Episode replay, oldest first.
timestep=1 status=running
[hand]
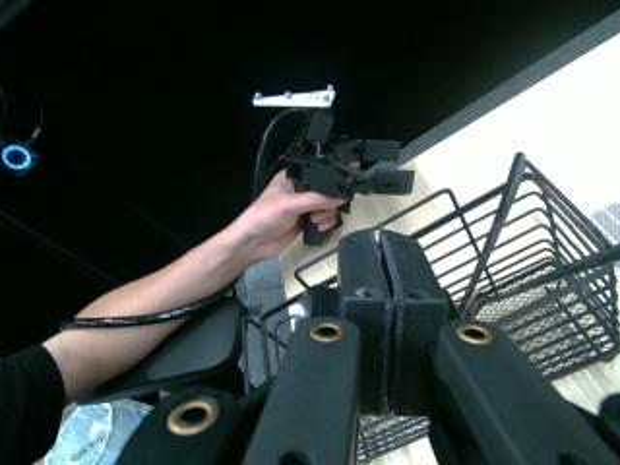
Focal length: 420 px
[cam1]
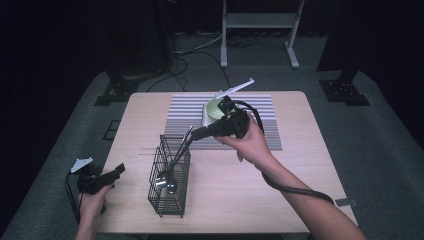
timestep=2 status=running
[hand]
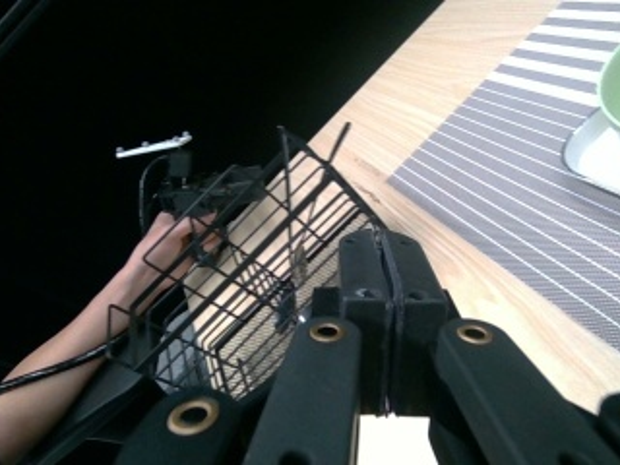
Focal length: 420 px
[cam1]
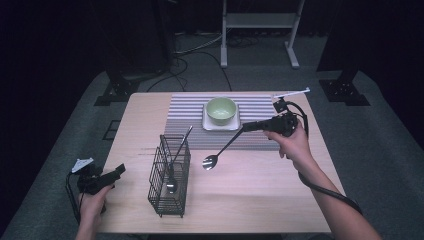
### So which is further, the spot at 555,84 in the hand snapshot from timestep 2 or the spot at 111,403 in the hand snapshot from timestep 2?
spot at 111,403 in the hand snapshot from timestep 2

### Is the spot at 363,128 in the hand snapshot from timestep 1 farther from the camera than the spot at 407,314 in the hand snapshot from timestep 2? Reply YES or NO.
YES

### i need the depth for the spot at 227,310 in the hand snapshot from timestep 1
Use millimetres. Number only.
462

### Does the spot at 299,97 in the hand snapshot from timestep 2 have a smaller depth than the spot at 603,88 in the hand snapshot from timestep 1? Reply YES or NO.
NO

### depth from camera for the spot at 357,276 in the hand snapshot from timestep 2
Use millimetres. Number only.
88

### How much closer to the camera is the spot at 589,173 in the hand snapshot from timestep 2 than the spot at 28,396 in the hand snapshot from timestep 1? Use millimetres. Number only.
114

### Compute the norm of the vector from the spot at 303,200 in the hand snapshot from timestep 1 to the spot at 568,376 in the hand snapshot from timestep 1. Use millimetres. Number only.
267

